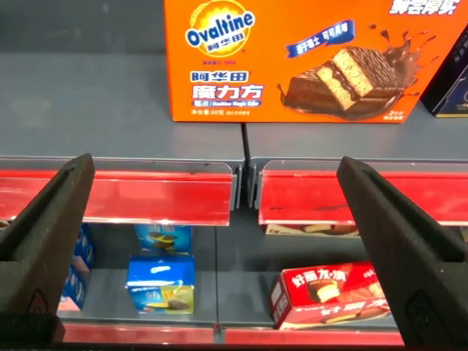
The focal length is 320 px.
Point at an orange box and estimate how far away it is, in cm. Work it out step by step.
Position in the image: (304, 58)
Edge pixels: (167, 61), (443, 61)
Span in pixels = 443 - 167 = 276 px
Real span ≈ 17.1 cm
Depth = focal length * real span / span in pixels = 320 * 17.1 / 276 = 19.8 cm
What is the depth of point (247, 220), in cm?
64.3
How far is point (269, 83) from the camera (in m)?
0.210
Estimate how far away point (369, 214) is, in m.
0.103
